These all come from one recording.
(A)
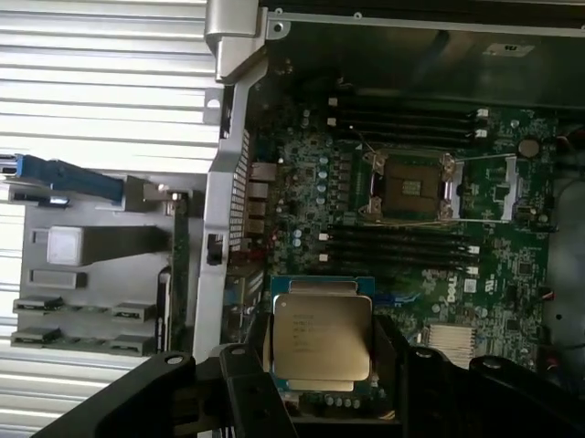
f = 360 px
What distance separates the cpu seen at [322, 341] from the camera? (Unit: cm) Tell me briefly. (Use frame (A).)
I'd say 13.8 cm.

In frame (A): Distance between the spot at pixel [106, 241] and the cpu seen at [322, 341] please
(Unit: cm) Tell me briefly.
Looks like 23.0 cm.

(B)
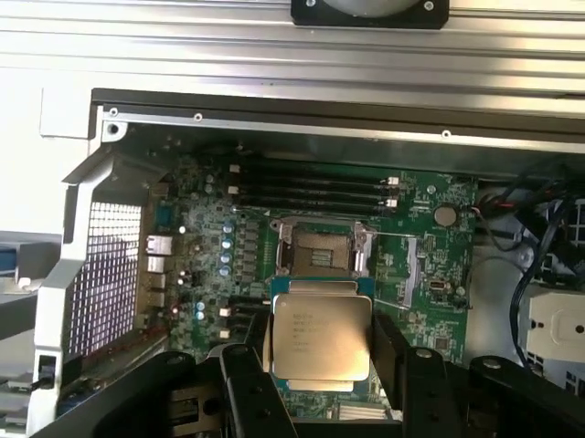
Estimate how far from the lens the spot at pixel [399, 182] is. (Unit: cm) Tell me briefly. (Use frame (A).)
37.1 cm or so.

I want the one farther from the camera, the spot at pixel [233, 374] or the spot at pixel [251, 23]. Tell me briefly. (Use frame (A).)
Probably the spot at pixel [251, 23].

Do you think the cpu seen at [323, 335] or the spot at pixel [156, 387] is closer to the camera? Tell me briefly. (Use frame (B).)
the spot at pixel [156, 387]

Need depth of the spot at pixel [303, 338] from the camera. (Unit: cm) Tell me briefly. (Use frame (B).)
Approximately 13.8 cm.

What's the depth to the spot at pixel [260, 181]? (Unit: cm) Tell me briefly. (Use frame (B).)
It's roughly 35.1 cm from the lens.

